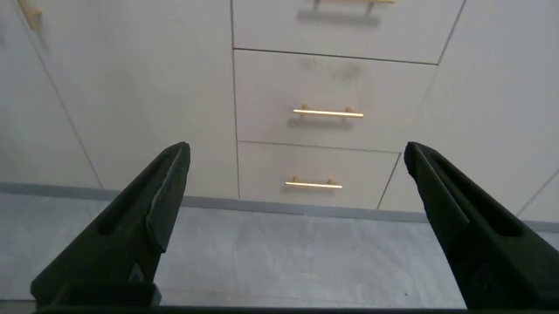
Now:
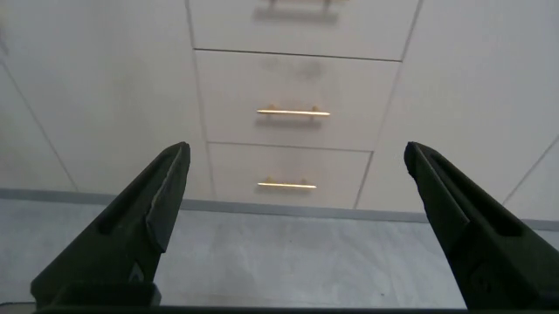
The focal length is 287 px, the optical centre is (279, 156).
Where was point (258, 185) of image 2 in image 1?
[285, 184]
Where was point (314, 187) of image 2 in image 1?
[340, 187]
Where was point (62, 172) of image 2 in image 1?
[87, 167]
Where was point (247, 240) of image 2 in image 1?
[271, 238]
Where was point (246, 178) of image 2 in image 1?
[271, 177]
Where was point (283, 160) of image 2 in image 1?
[310, 160]
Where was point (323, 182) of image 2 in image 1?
[349, 183]
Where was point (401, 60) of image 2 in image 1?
[437, 64]
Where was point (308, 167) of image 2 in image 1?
[334, 168]
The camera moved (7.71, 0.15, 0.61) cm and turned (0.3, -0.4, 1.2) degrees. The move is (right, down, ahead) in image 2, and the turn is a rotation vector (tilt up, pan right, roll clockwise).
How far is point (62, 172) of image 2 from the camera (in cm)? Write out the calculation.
Same point in image 1: (87, 167)
Lens distortion: small
Corrected for the turn = (87, 167) rotated by (-0.3, 0.4, -1.2) degrees = (90, 172)
Disparity in x = 90 - 62 = 28 px
Pixels from centre = 90 - 279 = -189 px
Depth = (focal length × move right - pixels from centre × move ahead) / disparity = (287 × 7.71 - (-189) × 0.61) / 28 = (2212.77 - (-115.29)) / 28 = 2328.06 / 28 = 83.1 cm
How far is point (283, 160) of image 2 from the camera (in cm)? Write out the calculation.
Same point in image 1: (310, 160)
Lens distortion: small
Corrected for the turn = (310, 160) rotated by (-0.3, 0.4, -1.2) degrees = (312, 161)
Disparity in x = 312 - 283 = 29 px
Pixels from centre = 312 - 279 = 33 px
Depth = (focal length × move right - pixels from centre × move ahead) / disparity = (287 × 7.71 - 33 × 0.61) / 29 = (2212.77 - 20.13) / 29 = 2192.64 / 29 = 75.6 cm
